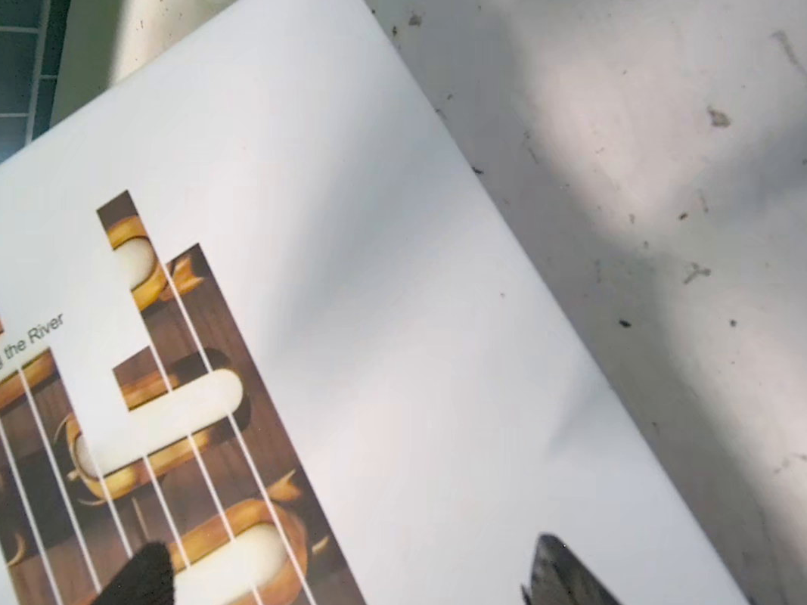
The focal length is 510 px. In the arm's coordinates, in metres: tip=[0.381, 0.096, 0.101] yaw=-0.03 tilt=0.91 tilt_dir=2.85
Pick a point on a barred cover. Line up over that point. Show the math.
Barred cover: pixel (389, 271)
Spot straight below the gripper: (491, 462)
Gap right in the picture ≈ -0.034 m
Gap up in the picture ≈ 0.038 m
Picture right, in the arm's axes = (cos(yaw), sin(yaw)) = (cos(-0.03), sin(-0.03)) = (1.000, -0.030)
Picture up, in the arm's axes = (-sin(yaw), cos(yaw)) = (0.030, 1.000)
Move = gap right × picture right + gap up × picture up = -0.034 × (1.000, -0.030) + 0.038 × (0.030, 1.000) = (-0.033, 0.039) m
New position = tip + move = (0.381, 0.096) + (-0.033, 0.039) = (0.348, 0.135) m
Length of the move = √((-0.033)² + 0.039²) = 0.051 m
Lined up to begin with (within 0.02 m)? 0.051 ≥ 0.02, so no
